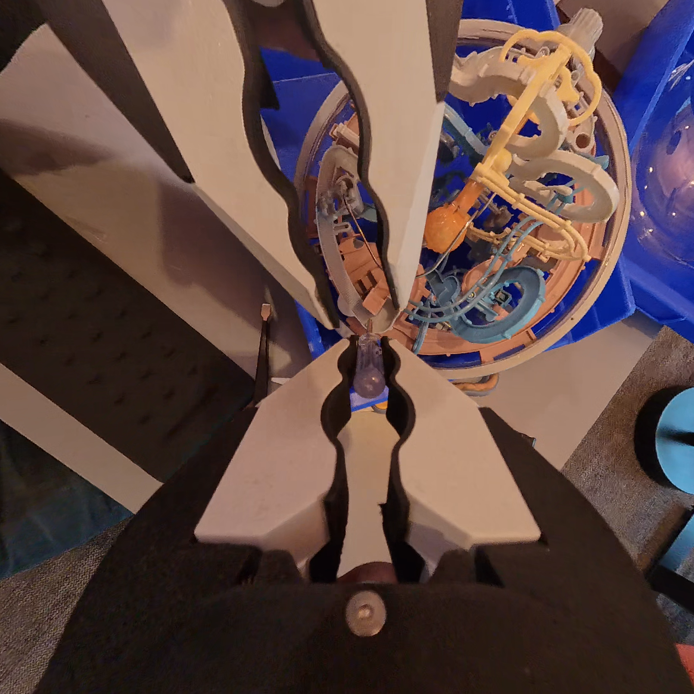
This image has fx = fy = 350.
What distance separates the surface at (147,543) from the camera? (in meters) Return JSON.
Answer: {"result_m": 0.062}
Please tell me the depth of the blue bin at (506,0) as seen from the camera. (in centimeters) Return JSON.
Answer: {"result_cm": 26.4}
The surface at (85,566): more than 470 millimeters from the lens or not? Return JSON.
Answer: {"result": true}
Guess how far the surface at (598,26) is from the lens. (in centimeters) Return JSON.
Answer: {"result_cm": 20.3}
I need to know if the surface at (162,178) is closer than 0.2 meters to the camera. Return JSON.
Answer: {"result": false}
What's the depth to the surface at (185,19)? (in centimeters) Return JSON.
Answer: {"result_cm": 8.6}
